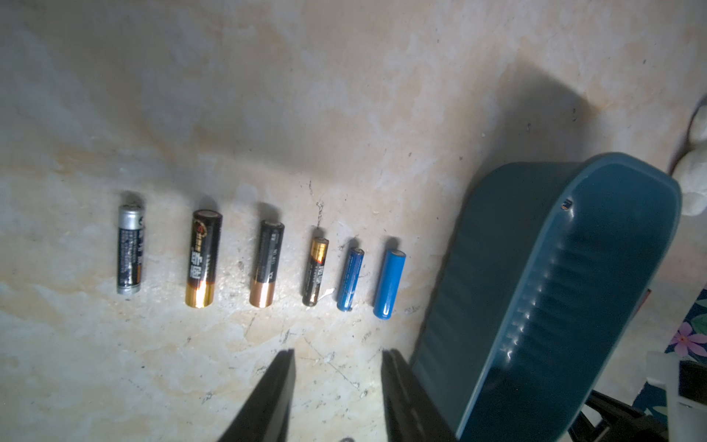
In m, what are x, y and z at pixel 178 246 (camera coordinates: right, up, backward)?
(-0.091, -0.012, -0.134)

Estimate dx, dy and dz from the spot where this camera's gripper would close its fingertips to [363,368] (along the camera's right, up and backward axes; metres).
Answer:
(0.015, -0.066, -0.114)

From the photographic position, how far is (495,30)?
0.162 meters

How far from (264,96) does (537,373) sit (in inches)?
13.34

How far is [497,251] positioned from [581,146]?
16.0 cm

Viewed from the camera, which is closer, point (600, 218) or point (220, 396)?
point (220, 396)

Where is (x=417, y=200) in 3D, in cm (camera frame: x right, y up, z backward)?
(5.2, 1.4, -17.9)

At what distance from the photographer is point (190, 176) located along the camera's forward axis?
12.7cm

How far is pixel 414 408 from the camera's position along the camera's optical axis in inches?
2.60

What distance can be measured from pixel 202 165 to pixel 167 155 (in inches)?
0.61

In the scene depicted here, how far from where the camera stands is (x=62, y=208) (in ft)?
0.372

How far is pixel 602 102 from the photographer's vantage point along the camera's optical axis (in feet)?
0.714

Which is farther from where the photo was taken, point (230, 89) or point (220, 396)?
point (220, 396)

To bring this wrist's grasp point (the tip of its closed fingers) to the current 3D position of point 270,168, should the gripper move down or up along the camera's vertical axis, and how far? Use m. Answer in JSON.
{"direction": "up", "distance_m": 0.078}

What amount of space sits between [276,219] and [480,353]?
147 millimetres

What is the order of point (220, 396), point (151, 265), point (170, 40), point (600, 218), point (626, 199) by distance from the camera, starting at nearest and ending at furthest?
point (170, 40) < point (151, 265) < point (220, 396) < point (626, 199) < point (600, 218)

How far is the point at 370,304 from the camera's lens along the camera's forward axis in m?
0.191

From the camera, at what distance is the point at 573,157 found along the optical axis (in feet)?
0.738

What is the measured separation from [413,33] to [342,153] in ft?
0.254

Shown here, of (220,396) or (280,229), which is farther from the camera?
(220,396)

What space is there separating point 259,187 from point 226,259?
4.4cm

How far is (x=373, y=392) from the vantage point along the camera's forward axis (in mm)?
222

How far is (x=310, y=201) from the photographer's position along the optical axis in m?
0.152

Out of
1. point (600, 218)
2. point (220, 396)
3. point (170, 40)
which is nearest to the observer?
point (170, 40)

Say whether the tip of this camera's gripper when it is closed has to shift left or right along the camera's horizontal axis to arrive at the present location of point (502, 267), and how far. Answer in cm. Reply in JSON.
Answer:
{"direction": "right", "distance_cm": 9.5}

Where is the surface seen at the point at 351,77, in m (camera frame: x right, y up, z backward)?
(0.003, 0.076, -0.140)

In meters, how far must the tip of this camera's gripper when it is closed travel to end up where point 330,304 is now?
0.084
